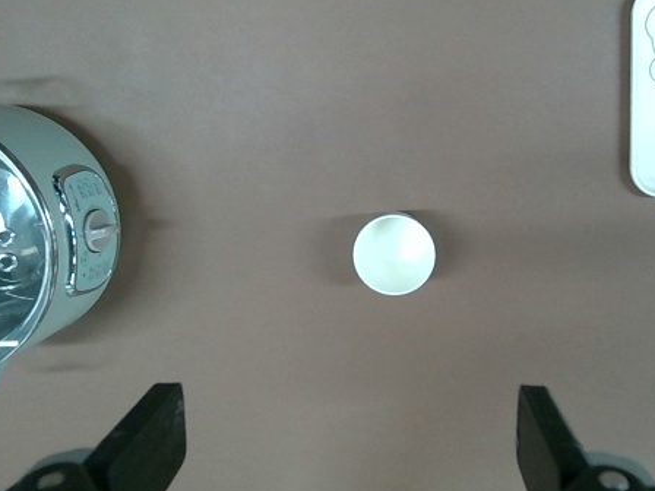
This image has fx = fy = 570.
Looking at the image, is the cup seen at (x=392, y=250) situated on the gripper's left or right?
Right.

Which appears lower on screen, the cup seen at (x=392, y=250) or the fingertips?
The fingertips.

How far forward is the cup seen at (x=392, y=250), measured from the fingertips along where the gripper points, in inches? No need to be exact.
Approx. 16 in.

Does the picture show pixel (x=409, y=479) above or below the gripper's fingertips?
Below.

